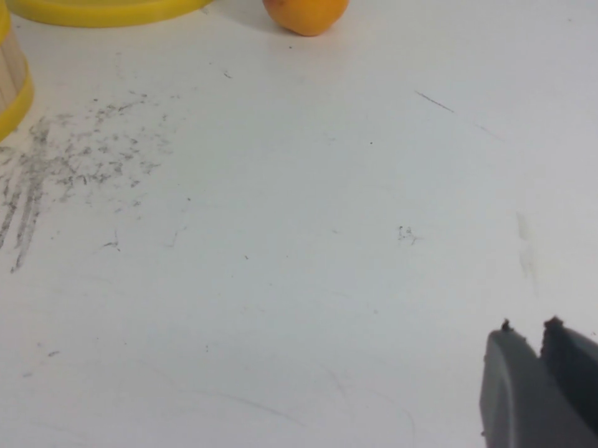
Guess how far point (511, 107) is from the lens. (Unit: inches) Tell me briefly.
Point (511, 107) sits 15.2 in from the camera.

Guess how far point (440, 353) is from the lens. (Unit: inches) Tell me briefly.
Point (440, 353) sits 9.4 in from the camera.

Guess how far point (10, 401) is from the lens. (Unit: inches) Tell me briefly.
Point (10, 401) sits 8.7 in from the camera.

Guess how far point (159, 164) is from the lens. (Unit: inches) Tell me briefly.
Point (159, 164) sits 13.1 in from the camera.

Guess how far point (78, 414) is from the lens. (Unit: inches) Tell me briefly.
Point (78, 414) sits 8.5 in from the camera.

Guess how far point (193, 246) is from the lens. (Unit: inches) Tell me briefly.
Point (193, 246) sits 11.2 in from the camera.

